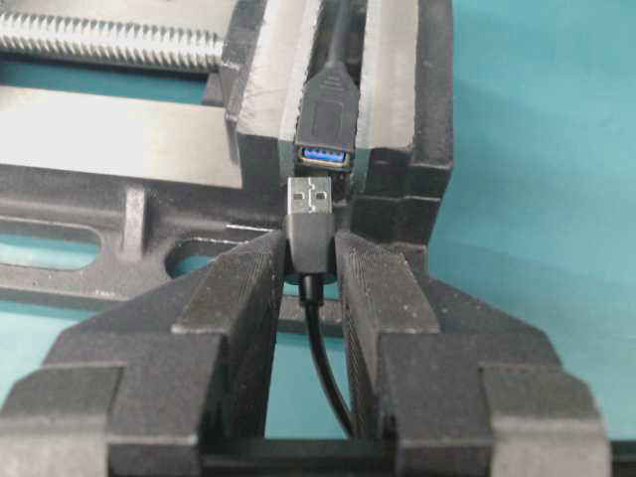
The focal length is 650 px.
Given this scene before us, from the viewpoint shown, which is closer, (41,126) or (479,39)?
(41,126)

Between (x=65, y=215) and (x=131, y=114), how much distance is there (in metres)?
0.037

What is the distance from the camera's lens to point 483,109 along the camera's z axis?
0.268 m

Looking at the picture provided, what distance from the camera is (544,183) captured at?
249mm

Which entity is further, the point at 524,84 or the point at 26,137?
the point at 524,84

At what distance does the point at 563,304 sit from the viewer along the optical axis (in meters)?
0.219

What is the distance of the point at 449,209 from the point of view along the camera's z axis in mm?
239

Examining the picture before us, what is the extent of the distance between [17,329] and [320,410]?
9.1 centimetres

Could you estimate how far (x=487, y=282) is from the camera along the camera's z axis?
0.728ft

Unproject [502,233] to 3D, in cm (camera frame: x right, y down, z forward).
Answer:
(6.9, -0.5, 23.5)

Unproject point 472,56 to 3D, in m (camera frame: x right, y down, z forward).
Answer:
(0.070, -0.083, 0.285)

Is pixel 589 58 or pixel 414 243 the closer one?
pixel 414 243

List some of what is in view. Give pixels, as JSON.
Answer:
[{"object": "USB cable", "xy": [310, 224]}, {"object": "fixed female connector", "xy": [327, 113]}]

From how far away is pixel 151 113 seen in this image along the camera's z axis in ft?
0.658

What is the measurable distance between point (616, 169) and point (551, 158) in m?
0.026

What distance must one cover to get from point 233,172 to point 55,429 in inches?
4.92

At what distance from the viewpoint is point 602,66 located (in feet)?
0.933

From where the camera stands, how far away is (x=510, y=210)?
0.790 feet
